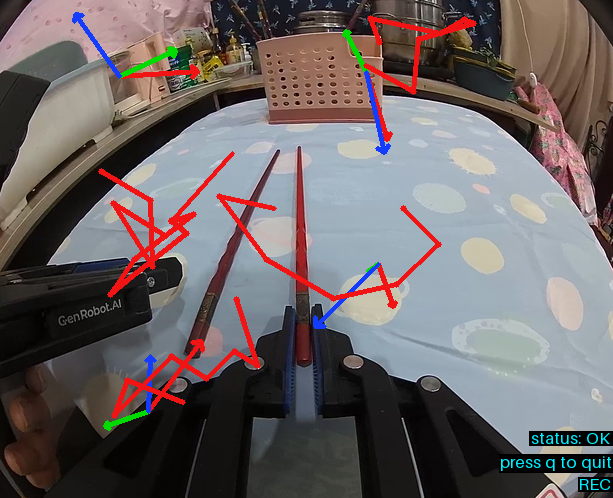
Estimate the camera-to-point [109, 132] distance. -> around 15 inches
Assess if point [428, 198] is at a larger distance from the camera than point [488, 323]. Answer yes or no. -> yes
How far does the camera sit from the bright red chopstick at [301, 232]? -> around 7 inches
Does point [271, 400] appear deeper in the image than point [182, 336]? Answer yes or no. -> no
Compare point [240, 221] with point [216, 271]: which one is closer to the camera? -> point [216, 271]
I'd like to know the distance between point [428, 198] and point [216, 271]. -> around 7 inches
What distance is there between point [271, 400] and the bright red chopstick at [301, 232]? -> around 5 inches
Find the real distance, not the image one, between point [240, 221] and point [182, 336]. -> around 4 inches
